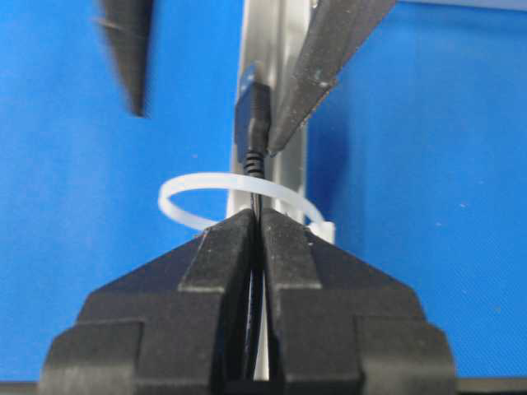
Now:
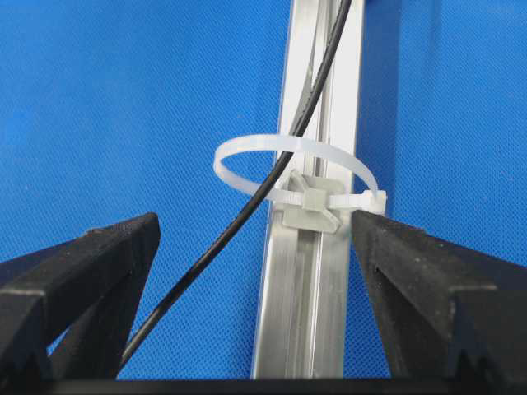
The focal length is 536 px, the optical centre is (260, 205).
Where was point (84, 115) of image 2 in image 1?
[45, 158]
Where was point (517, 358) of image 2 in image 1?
on the gripper
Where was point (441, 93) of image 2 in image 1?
[392, 124]
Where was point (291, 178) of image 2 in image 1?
hidden
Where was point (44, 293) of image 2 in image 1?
on the gripper
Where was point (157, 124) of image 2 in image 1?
[117, 164]
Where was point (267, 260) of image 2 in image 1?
hidden
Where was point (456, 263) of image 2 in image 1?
on the gripper
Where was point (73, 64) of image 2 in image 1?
[34, 108]
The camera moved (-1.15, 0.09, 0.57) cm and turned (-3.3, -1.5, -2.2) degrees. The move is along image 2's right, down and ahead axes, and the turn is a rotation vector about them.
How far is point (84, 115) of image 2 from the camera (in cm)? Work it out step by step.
Match in image 1: (45, 158)
Lens distortion: small
With the camera's turn undone = (45, 158) rotated by (3.3, 1.5, 2.2) degrees = (62, 119)
Disparity in x = 62 - 84 = -22 px
Pixels from centre = 62 - 260 = -198 px
Depth = (focal length * move right - pixels from centre * move ahead) / disparity = (536 * (-1.15) - (-198) * 0.57) / (-22) = (-616.4 - (-112.86)) / (-22) = -503.54 / (-22) = 22.9 cm
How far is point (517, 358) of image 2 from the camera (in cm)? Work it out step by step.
Match in image 1: it moves with the camera, so can't triangulate
Depth by eye: about 7.8 cm
